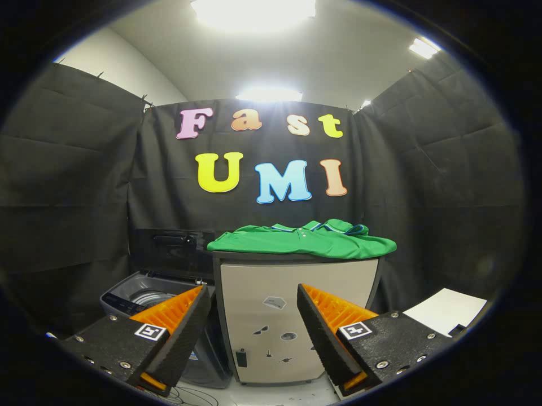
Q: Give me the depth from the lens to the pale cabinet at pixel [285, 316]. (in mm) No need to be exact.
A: 374 millimeters
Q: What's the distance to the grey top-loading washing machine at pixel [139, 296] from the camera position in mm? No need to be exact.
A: 537 millimeters
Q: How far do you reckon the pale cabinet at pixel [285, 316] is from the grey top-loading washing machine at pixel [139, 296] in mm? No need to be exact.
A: 629 millimeters
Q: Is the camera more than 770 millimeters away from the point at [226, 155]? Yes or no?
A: yes
